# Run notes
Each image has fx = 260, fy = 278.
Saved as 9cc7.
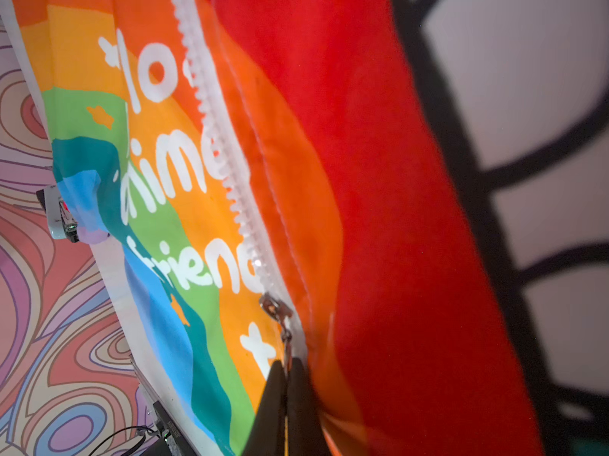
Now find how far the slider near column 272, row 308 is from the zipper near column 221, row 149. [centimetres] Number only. 5.5
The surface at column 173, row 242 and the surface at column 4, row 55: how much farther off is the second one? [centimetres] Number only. 35.9
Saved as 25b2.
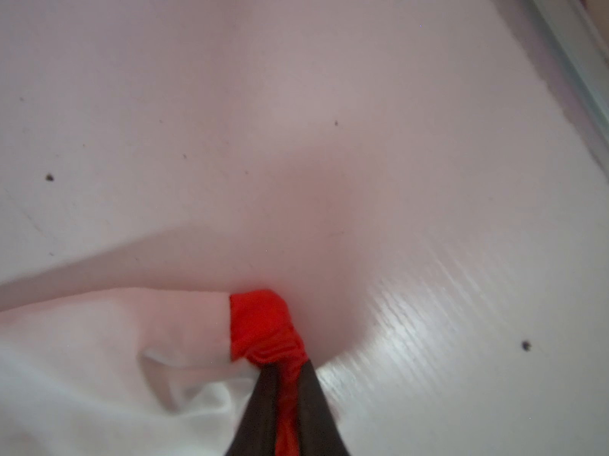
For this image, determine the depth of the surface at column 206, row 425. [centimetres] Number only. 8.8
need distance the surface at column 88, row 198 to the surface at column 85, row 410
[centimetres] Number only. 7.1
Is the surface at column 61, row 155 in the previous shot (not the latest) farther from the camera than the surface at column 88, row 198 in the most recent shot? yes
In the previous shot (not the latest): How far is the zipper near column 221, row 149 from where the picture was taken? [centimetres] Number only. 8.1
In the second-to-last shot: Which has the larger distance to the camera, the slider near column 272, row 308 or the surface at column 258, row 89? slider near column 272, row 308
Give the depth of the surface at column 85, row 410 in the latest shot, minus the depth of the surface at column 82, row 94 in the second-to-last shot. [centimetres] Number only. -5.9
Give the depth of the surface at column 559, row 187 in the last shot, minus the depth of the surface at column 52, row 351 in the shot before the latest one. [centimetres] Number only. -42.6
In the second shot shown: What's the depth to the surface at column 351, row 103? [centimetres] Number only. 8.3
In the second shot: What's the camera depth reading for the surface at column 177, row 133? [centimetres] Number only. 8.5
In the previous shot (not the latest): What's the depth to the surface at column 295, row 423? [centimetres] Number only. 6.6
